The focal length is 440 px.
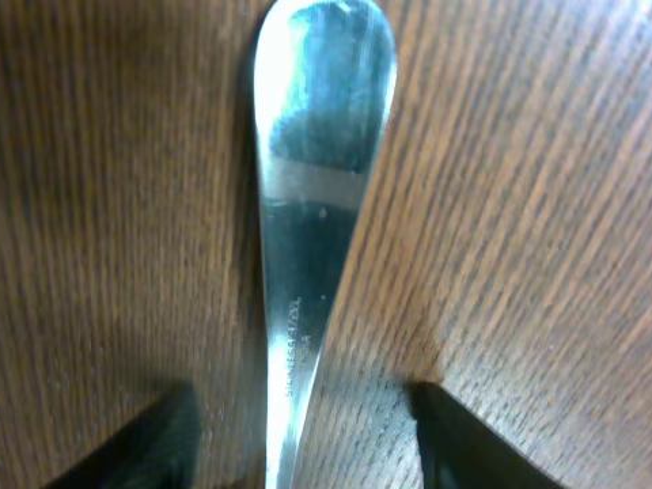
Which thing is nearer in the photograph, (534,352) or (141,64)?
(141,64)

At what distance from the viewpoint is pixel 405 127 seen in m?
0.07

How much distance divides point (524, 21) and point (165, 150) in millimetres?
55

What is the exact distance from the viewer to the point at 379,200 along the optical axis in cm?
7.3

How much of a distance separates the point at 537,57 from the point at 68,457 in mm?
127

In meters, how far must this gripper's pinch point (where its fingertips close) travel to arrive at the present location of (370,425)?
0.02

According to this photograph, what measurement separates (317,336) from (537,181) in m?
0.05

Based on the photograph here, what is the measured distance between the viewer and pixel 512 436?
0.336ft

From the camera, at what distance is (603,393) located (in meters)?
0.10

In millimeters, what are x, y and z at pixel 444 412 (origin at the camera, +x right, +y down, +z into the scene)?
(21, 30, 79)

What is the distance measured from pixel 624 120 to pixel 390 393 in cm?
6.5

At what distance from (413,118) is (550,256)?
3.6 centimetres

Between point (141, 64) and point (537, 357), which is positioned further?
point (537, 357)

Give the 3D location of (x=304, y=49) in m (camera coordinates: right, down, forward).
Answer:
(-0.003, -0.027, 0.060)

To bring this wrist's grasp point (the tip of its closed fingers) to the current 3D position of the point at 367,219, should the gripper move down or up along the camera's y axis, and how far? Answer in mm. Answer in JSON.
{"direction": "up", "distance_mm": 39}

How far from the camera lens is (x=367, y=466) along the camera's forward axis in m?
0.11

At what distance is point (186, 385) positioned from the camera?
92 mm

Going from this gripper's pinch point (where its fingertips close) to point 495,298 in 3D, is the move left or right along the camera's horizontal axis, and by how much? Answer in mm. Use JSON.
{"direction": "right", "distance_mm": 36}

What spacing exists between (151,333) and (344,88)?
5.9 cm

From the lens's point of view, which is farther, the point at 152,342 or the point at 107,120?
the point at 152,342

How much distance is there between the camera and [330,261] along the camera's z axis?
0.249 feet

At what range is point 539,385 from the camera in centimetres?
9.5

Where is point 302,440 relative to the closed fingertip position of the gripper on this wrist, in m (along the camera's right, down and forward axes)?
(-0.001, 0.011, 0.007)

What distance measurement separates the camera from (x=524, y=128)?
0.224ft

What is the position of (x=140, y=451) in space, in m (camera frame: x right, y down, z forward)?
(-0.027, 0.030, 0.063)
